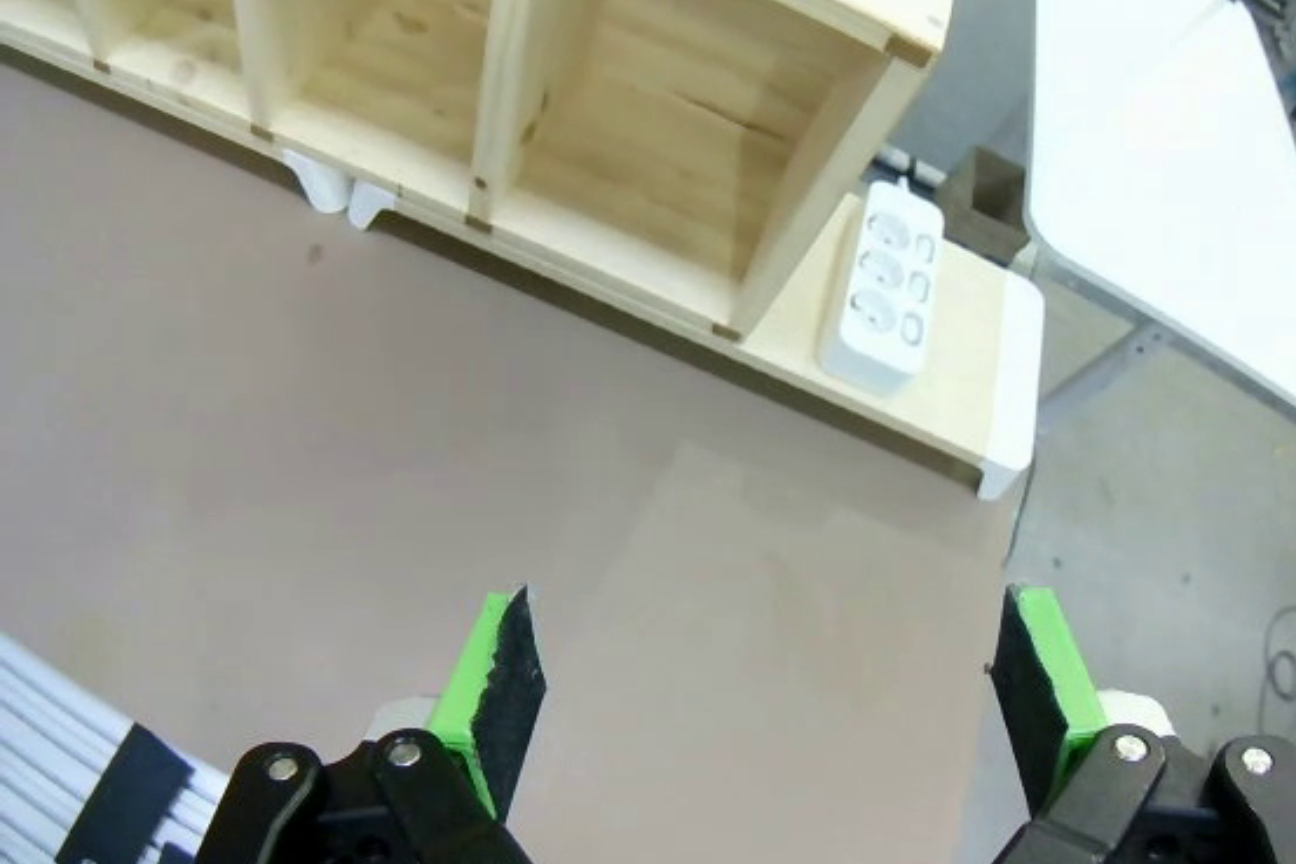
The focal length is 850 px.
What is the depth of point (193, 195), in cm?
55.7
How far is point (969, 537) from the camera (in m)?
0.655
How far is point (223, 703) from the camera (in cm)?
42.0
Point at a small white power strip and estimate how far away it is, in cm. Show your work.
Pixel: (884, 284)
Edge pixels: (841, 272), (930, 300)
Apparent size = √((930 - 841)² + (300 - 272)²) = 93 px
True size ≈ 7.3 cm
Distance = focal length · true size / apparent size = 850 · 7.3 / 93 = 66.7 cm
